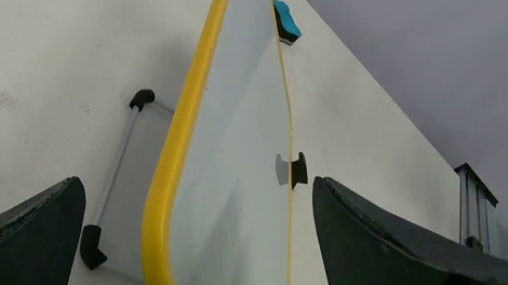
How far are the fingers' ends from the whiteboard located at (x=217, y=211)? Approximately 0.4 inches
